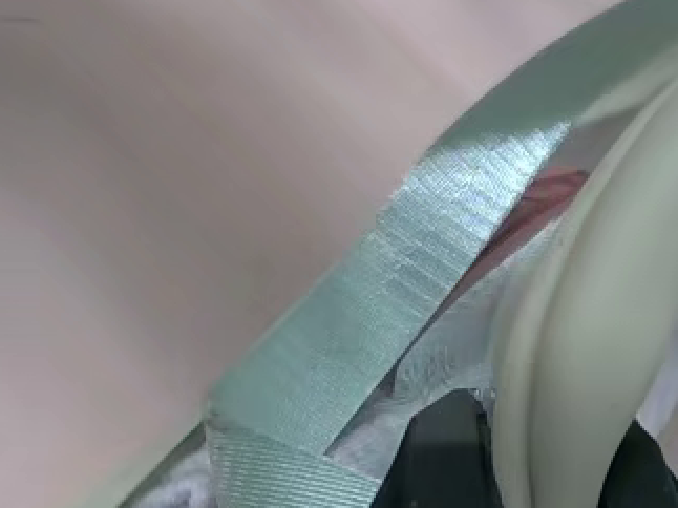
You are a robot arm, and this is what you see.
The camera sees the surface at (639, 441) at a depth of 69 mm.
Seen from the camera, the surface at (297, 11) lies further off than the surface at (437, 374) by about 167 mm.
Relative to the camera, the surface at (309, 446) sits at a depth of 109 mm.
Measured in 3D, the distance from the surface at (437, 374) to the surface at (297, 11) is 195 mm.
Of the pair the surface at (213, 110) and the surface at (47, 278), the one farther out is the surface at (213, 110).
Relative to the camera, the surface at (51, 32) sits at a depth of 257 mm.
